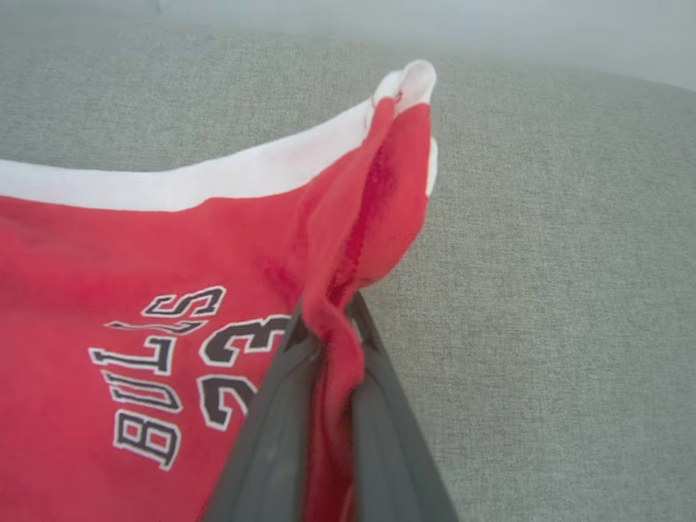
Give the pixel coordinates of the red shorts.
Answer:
[23, 254]

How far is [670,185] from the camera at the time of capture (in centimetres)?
18.6

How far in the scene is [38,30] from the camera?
20.1cm

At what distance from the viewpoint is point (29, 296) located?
14.3cm

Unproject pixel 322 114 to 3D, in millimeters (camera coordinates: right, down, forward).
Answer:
(-13, -73, 185)

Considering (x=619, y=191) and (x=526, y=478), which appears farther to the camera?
(x=619, y=191)

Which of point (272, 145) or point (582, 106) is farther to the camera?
point (582, 106)

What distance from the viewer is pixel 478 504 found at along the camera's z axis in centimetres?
12.8

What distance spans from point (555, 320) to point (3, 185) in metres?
0.257

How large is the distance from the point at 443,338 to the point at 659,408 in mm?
98

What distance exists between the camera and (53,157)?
6.54 inches

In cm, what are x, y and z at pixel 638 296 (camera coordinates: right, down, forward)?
(13.4, 1.6, 16.2)

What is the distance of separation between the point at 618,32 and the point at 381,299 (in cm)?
37.2

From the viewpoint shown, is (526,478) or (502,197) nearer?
(526,478)

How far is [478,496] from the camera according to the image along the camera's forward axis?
0.424ft

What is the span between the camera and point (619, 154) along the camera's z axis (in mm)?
191

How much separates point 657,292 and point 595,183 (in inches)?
2.36

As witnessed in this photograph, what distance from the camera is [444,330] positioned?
0.149 meters
